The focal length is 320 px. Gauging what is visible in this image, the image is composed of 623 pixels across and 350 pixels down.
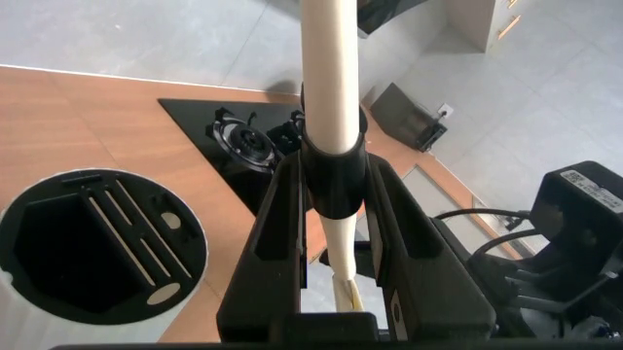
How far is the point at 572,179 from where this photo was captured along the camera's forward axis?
208 mm

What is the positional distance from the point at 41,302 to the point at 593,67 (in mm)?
1930

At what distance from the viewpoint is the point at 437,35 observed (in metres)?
1.664

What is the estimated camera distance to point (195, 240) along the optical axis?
279 mm

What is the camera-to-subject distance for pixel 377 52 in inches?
53.45

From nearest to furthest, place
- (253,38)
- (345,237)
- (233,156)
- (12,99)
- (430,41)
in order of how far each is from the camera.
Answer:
1. (345,237)
2. (12,99)
3. (233,156)
4. (253,38)
5. (430,41)

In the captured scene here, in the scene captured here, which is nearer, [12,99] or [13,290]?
[13,290]

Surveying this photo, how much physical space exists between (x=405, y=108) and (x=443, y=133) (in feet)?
0.960

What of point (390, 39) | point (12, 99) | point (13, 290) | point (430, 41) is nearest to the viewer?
point (13, 290)

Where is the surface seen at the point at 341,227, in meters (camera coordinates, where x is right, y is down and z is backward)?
(0.012, 0.018, -0.119)

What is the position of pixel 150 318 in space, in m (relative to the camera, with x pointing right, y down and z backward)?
(-0.109, 0.095, -0.214)

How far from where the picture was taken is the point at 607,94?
53.46 inches

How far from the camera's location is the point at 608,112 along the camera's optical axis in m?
1.364

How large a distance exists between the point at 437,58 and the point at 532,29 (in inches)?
16.99

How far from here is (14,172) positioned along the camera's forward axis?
424 millimetres

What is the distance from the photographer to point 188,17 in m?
0.703

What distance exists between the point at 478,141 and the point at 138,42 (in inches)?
62.50

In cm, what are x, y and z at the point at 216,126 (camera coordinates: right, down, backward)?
(-21.1, -11.8, -71.1)

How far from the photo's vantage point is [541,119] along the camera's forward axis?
150.3 centimetres

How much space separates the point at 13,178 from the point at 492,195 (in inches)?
71.27

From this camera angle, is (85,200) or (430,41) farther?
(430,41)

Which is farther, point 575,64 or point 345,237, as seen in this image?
point 575,64

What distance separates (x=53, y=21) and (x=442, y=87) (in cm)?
166.0
